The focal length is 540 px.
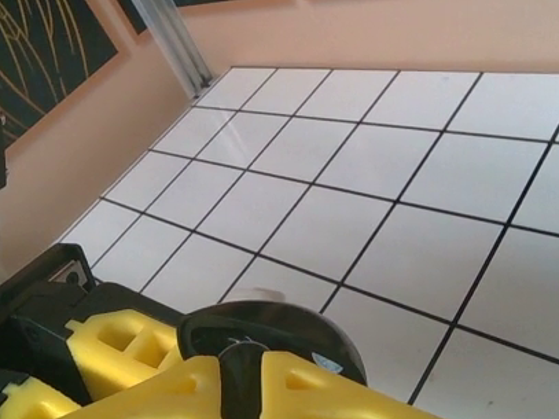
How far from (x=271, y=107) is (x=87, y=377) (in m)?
0.609

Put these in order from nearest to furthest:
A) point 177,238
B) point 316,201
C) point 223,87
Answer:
point 316,201 → point 177,238 → point 223,87

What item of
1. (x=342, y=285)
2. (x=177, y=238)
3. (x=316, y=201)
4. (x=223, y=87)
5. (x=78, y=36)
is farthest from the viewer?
(x=223, y=87)

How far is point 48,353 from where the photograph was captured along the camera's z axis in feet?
0.482

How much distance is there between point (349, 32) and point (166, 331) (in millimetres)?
594

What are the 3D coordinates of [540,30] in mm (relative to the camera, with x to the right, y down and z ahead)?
(251, -173, 539)

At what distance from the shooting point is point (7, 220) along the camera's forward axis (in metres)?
0.715

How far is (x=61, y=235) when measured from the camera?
0.708 meters

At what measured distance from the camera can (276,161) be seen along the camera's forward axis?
63.3cm

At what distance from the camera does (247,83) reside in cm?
79.8

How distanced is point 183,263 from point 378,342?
23.5 cm

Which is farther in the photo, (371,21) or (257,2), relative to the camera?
(257,2)

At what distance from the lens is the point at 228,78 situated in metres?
0.838

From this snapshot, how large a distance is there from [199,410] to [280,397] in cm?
1.1

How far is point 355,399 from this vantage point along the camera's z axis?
0.248ft

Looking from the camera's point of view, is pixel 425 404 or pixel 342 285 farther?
pixel 342 285

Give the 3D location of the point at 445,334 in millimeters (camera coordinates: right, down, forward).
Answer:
(118, 89, 404)

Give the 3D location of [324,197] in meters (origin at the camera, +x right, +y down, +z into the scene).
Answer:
(0.045, -0.013, 0.556)

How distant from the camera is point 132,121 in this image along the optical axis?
0.840 meters

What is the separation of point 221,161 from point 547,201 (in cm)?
36.9

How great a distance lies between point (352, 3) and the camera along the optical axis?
637 mm

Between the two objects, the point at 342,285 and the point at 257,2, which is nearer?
the point at 342,285

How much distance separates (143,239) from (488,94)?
40.6 centimetres
